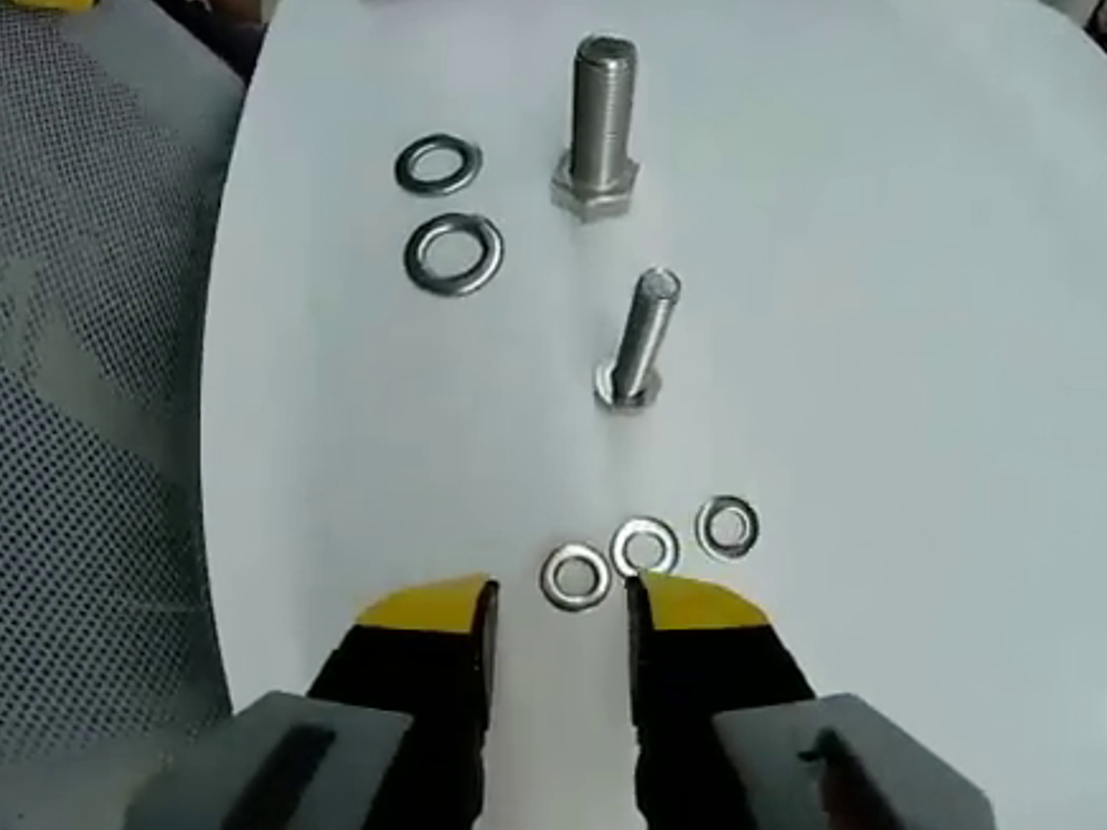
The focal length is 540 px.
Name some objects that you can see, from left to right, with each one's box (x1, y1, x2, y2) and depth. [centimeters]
1. small metal washer: [394, 132, 482, 198], 21.0 cm
2. small metal washer: [404, 213, 503, 297], 19.1 cm
3. large silver bolt: [554, 36, 640, 221], 18.1 cm
4. large silver bolt: [594, 269, 683, 411], 14.3 cm

